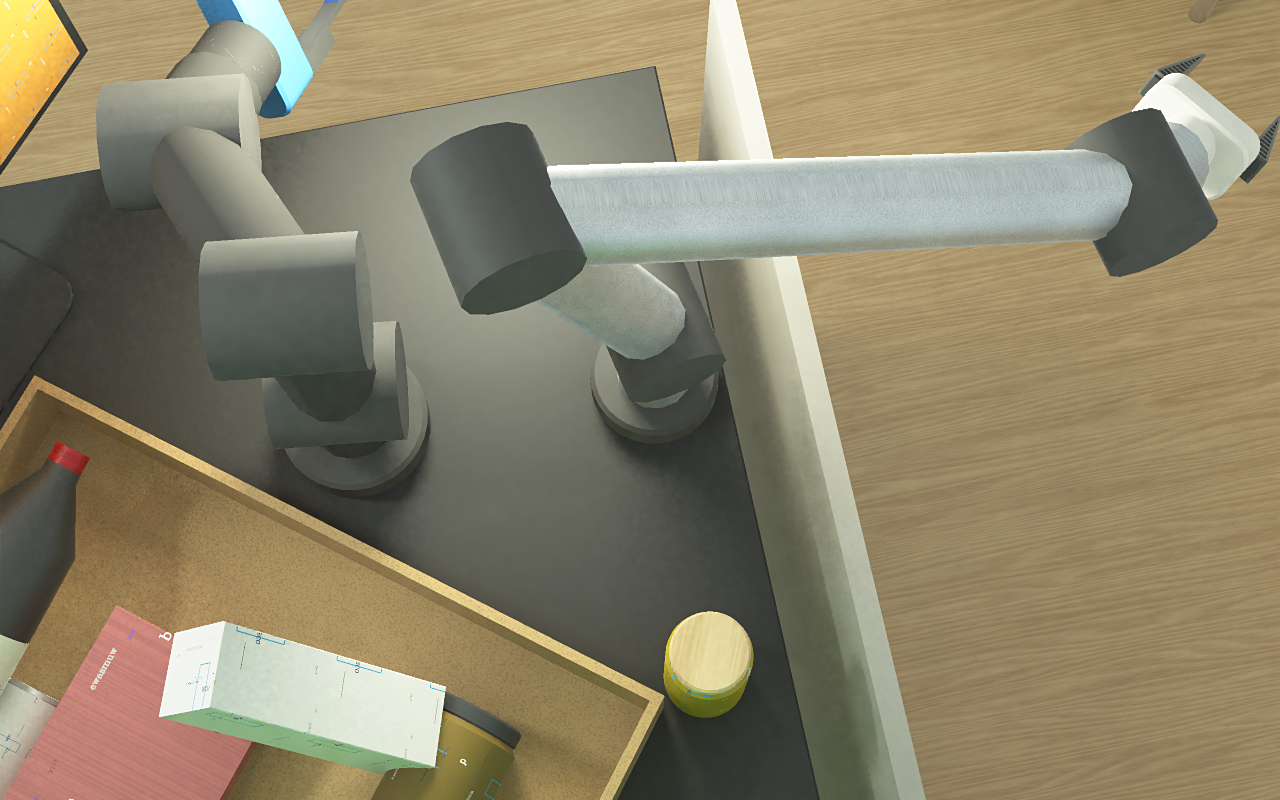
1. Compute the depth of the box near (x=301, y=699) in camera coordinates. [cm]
156 cm
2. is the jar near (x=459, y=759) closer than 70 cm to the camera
No
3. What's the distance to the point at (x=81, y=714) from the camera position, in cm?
166 cm
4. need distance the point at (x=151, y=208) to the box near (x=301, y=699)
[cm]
40 cm
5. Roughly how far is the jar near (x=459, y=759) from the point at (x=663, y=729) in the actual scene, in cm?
19 cm
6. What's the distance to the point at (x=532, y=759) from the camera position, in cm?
173 cm
